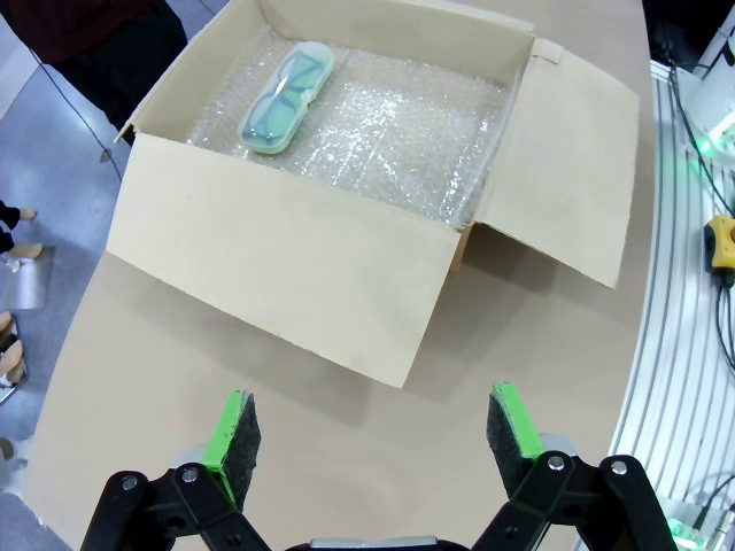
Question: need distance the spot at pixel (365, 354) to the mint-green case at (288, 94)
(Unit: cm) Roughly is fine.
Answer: About 31 cm apart.

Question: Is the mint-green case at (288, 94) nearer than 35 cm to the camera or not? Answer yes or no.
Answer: no

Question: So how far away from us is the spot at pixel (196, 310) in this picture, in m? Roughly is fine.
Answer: About 0.40 m from the camera.

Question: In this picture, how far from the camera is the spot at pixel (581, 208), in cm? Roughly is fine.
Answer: Looks like 30 cm.

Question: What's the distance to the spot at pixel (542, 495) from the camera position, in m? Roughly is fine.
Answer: 0.08 m.

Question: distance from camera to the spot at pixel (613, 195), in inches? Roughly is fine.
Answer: Maybe 12 in.

